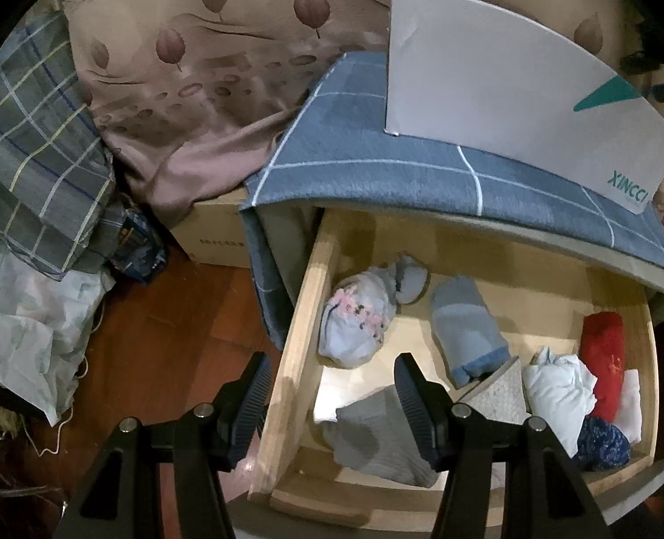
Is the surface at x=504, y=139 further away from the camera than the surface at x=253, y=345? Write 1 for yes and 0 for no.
0
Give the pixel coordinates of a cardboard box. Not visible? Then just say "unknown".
x=213, y=231
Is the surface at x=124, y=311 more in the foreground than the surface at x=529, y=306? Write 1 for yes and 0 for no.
0
